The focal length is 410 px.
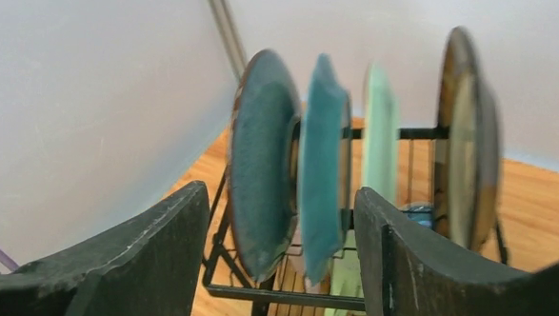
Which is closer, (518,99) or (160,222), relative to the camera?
(160,222)

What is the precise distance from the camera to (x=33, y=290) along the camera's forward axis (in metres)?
0.06

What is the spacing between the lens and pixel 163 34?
758 mm

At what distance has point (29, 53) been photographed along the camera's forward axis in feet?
1.93

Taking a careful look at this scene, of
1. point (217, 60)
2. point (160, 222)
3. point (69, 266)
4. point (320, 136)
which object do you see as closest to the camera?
point (69, 266)

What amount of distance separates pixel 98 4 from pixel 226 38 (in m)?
0.29

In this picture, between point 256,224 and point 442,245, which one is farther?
point 256,224

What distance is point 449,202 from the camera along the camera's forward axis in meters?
0.39

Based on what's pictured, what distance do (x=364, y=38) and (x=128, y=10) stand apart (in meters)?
0.41

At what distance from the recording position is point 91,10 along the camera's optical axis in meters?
0.64

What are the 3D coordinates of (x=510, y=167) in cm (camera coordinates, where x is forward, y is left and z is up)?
(68.0, -39.6, -1.5)

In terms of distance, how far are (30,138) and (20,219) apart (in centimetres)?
13.0

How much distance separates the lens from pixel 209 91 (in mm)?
898

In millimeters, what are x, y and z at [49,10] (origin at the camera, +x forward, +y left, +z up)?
(592, 331, 213)

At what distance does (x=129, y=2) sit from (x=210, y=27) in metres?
0.20

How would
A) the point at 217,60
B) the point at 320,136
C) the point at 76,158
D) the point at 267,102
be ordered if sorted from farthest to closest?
the point at 217,60 → the point at 76,158 → the point at 267,102 → the point at 320,136

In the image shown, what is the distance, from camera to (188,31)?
31.54 inches

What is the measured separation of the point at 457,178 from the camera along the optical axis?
36.6cm

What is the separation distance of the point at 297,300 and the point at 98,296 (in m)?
0.31

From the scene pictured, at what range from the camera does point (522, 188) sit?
648 millimetres

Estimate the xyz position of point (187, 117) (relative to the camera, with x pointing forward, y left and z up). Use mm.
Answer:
(867, 193, 86)

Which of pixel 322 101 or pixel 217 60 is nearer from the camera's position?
pixel 322 101

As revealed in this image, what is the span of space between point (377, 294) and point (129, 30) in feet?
2.31
